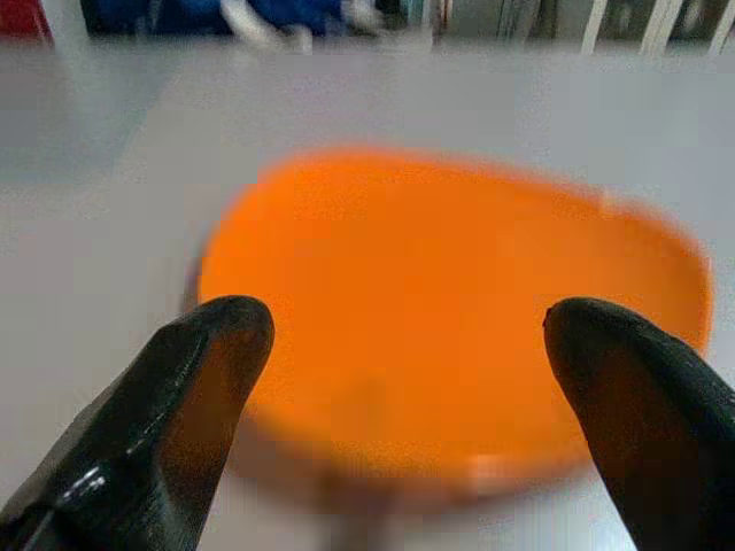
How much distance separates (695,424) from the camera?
6.1 cm

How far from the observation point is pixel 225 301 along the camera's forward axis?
9.2cm

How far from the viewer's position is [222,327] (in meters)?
0.080

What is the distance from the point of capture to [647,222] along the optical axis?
9.39 inches

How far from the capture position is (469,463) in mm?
129

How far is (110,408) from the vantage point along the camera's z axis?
6.1cm

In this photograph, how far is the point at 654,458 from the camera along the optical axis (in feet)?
0.226

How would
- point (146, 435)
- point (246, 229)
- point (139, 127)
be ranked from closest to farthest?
point (146, 435)
point (246, 229)
point (139, 127)

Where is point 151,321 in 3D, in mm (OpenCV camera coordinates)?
(-86, 18, 182)

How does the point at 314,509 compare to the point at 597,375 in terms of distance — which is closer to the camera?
the point at 597,375

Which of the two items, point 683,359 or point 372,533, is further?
point 372,533

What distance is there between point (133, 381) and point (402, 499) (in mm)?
94

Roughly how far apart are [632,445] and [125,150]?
13.65 inches

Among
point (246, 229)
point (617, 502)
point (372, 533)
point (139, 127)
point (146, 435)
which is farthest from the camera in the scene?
point (139, 127)

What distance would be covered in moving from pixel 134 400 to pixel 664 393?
74 millimetres

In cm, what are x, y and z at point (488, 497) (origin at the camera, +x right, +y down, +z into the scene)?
(3.3, 6.4, 13.3)

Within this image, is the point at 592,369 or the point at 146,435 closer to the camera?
the point at 146,435

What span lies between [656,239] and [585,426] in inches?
7.03

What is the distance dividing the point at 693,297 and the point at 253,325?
0.185 meters

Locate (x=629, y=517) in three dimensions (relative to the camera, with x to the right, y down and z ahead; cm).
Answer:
(4.1, 3.9, 7.5)

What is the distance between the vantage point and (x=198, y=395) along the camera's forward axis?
2.66 inches

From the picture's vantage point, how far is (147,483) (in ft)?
0.188
